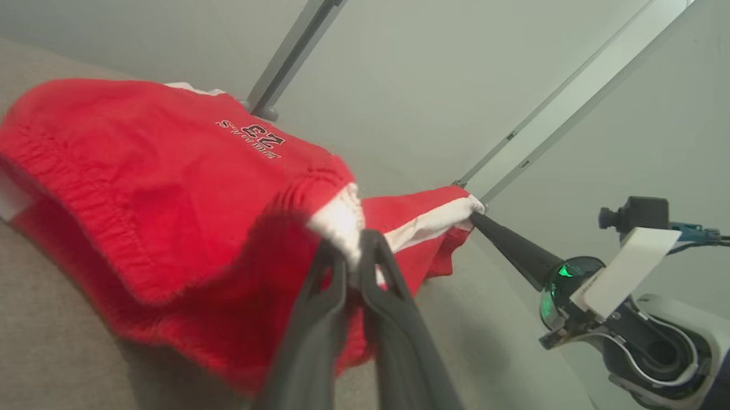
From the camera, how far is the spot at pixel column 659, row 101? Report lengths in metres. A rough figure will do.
1.09 m.
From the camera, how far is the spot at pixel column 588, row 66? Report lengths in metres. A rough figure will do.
1.22 m.
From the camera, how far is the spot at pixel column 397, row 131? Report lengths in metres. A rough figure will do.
1.03 m.
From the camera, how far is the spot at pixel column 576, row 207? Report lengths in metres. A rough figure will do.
1.17 m.
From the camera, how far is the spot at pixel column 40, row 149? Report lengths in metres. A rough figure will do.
0.16 m.
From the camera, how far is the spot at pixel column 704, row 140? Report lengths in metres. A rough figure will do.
1.02 m.
